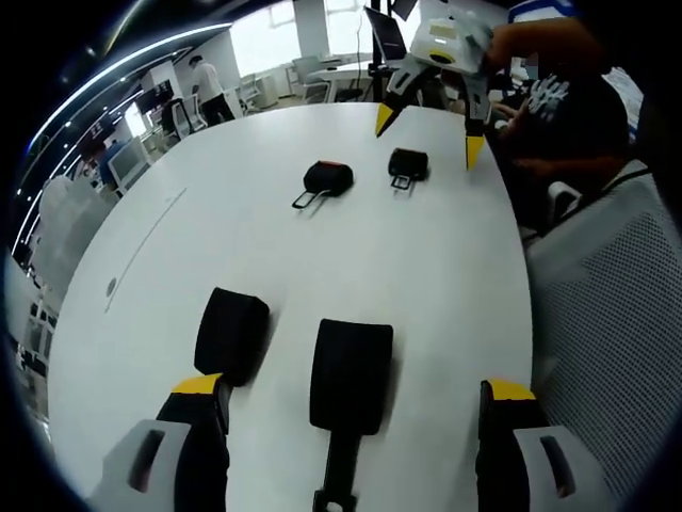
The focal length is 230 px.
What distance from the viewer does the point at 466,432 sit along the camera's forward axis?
114 millimetres

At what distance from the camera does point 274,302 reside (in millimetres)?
183

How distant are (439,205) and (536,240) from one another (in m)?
0.125

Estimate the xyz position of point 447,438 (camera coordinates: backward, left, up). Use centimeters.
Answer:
(-11.4, -6.6, -11.6)

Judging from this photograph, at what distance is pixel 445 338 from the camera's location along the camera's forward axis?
6.11 inches

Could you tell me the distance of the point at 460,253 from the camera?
19.5 centimetres

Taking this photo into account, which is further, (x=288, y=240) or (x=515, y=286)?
(x=288, y=240)

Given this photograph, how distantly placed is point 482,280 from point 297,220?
0.193m

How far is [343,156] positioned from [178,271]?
273 mm

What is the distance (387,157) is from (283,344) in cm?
27.6

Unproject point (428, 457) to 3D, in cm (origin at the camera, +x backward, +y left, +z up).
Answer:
(-10.9, -5.3, -12.6)

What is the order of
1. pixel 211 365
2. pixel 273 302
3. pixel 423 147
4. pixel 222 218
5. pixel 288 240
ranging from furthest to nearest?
pixel 423 147 > pixel 222 218 > pixel 288 240 > pixel 273 302 > pixel 211 365

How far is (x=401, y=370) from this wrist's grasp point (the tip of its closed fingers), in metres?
0.046

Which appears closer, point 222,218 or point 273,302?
point 273,302

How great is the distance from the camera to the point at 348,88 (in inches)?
77.11

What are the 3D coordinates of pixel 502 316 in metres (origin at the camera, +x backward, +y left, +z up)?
(-0.158, -0.128, -0.038)

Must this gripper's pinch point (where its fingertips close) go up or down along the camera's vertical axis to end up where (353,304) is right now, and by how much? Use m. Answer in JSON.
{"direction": "up", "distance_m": 0.032}

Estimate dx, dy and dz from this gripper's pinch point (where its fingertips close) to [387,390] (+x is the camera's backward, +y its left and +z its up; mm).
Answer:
(-24, -22, -24)

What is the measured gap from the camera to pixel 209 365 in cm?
13.2

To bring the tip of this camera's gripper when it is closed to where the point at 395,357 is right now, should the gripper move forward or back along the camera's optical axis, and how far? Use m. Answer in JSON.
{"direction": "forward", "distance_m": 0.036}

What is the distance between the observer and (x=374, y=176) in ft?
0.877

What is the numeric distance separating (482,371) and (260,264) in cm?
21.5

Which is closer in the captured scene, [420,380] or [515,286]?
[420,380]

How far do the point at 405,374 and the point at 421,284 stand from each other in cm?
7.5

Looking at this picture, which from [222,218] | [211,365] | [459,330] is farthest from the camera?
[222,218]

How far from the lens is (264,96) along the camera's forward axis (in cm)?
287.7

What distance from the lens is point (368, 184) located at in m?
0.259
